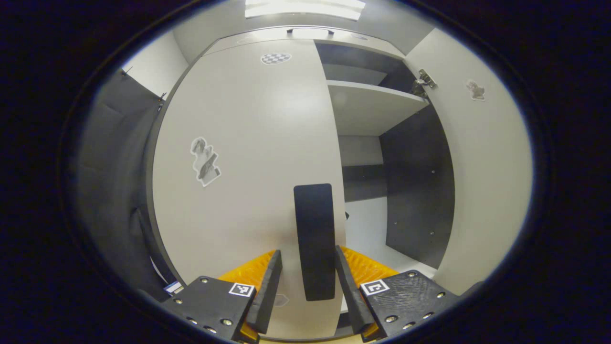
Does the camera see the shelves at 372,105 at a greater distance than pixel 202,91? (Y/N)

Y

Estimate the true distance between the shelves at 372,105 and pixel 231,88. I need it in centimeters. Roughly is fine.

27 centimeters

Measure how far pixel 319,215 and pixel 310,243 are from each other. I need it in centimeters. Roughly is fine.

3 centimeters

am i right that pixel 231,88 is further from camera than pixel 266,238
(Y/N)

Y

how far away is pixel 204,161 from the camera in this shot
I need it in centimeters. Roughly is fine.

15 centimeters

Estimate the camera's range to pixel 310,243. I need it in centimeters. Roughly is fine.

12 centimeters

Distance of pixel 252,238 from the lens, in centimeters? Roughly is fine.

14 centimeters

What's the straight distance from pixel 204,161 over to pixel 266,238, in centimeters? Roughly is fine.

12 centimeters

